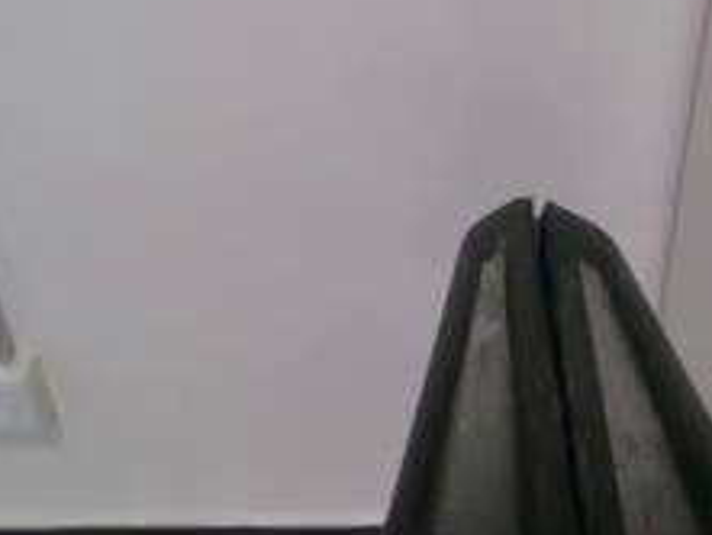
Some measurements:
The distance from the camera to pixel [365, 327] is 73.4 centimeters.
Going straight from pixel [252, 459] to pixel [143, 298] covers 17.2 centimeters.
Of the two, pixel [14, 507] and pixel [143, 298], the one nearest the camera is pixel [143, 298].
